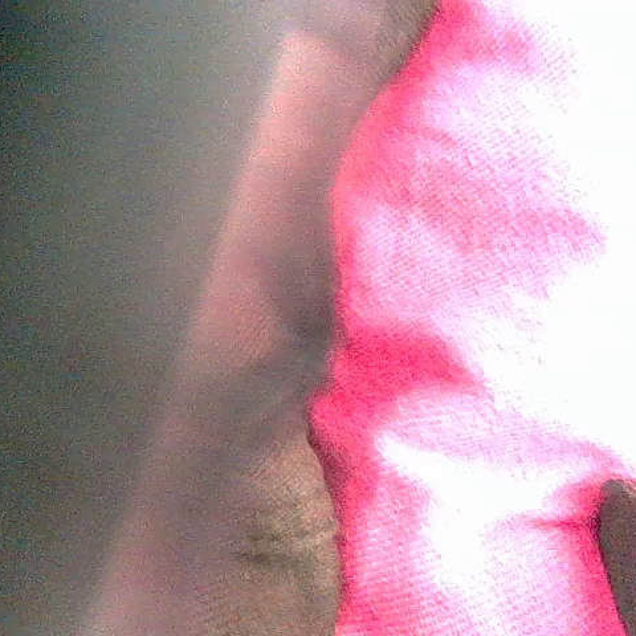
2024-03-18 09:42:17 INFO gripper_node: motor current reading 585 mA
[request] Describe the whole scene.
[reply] A close-up view shows crumpled pink fabric on the right, so brightly lit that parts of it wash out to white. To its left is a blurry, dim brownish-pink area, which fades into a plain grey-green area at the far left.
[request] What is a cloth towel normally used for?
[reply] It is normally used for drying or wiping things.
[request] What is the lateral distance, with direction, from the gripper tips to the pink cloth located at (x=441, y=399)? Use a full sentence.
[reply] The off-center distance of the pink cloth located at (x=441, y=399) from the gripper centerline is 0.7 inches to the right.
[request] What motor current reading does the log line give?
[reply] 585 mA
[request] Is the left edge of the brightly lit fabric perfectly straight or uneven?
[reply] It is uneven, with curves and bumps along it.
